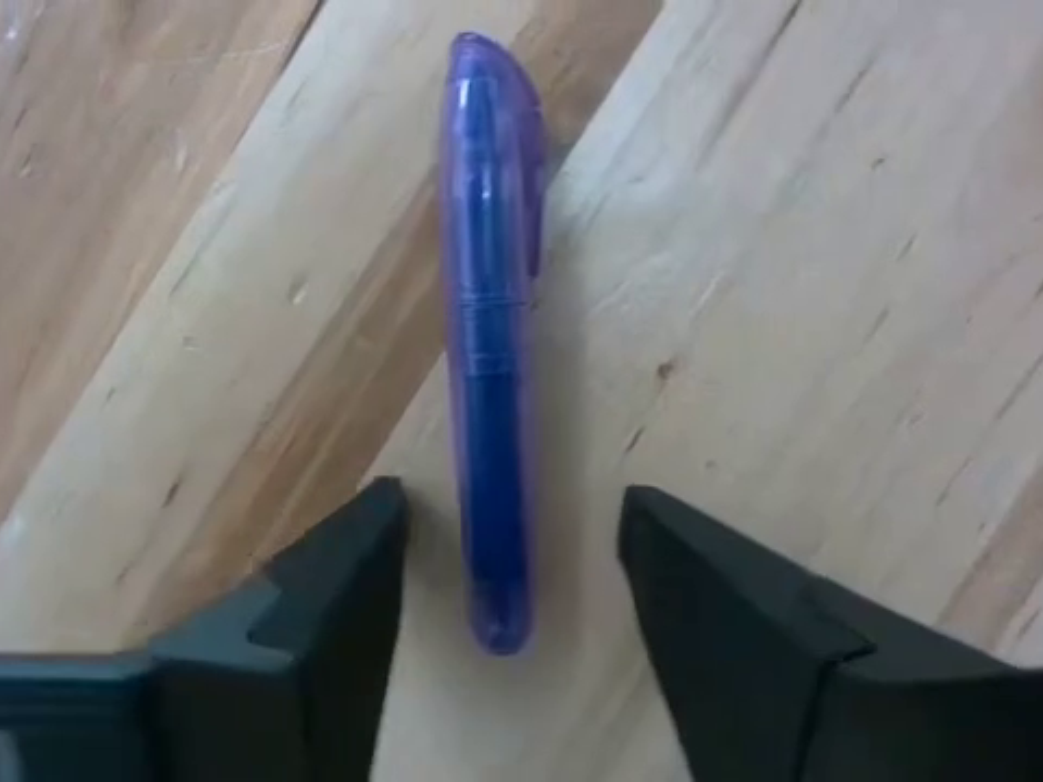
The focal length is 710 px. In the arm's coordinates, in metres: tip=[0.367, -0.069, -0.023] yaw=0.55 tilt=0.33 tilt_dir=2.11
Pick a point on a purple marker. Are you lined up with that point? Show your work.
Purple marker: pixel (492, 326)
Where the gripper would land: (530, 519)
Offset right in the image ~ -0.007 m
Offset up in the image ~ 0.028 m
Image right, in the arm's axes = (cos(yaw), sin(yaw)) = (cos(0.55), sin(0.55)) = (0.853, 0.523)
Image up, in the arm's axes = (-sin(yaw), cos(yaw)) = (-0.523, 0.853)
Move = offset right * image right + offset up * image up = -0.007 * (0.853, 0.523) + 0.028 * (-0.523, 0.853) = (-0.021, 0.020) m
Goal = tip + move = (0.367, -0.069) + (-0.021, 0.020) = (0.346, -0.049) m
Distance to move = sqrt((-0.021)**2 + 0.020**2) = 0.029 m
Lined up (within 0.02 m)? 0.029 >= 0.02, so no
